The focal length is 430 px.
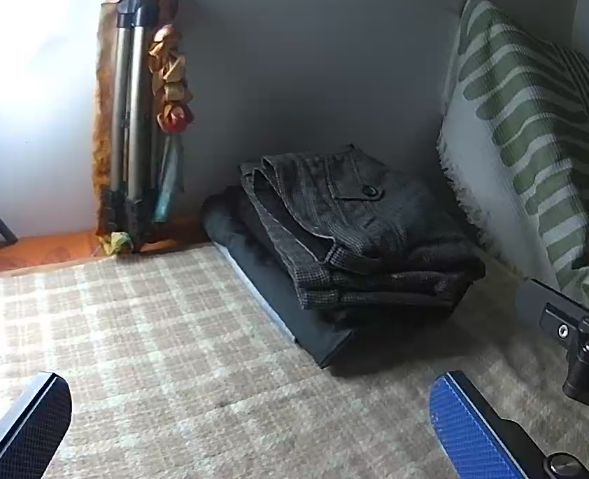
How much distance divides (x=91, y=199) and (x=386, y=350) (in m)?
0.378

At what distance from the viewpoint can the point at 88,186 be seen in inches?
18.65

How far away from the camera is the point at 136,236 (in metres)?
0.454

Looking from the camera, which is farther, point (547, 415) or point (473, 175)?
point (473, 175)

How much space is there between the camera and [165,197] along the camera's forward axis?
0.465 meters

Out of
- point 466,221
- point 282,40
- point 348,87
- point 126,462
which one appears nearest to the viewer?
point 126,462

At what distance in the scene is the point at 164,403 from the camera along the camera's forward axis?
1.011 ft

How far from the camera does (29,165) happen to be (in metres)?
0.421

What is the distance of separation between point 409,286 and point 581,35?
1121 mm

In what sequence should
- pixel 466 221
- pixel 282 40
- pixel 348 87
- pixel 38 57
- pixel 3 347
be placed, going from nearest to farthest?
pixel 3 347
pixel 38 57
pixel 282 40
pixel 348 87
pixel 466 221

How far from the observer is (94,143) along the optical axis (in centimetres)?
45.0

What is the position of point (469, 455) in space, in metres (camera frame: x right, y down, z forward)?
(0.040, 0.047, 0.083)

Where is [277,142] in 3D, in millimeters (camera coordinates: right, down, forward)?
(-23, -135, 593)

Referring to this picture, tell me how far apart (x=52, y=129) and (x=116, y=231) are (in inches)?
5.51

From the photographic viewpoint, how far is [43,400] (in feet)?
0.251

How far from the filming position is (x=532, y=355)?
43.6cm

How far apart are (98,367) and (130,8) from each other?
34.6 cm

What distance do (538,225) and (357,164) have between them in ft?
1.092

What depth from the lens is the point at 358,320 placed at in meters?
0.364

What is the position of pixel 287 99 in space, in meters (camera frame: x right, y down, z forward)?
(-0.008, -0.190, 0.572)

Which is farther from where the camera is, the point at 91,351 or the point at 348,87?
the point at 348,87

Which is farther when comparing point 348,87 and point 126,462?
point 348,87

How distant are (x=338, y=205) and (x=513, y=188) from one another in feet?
1.192
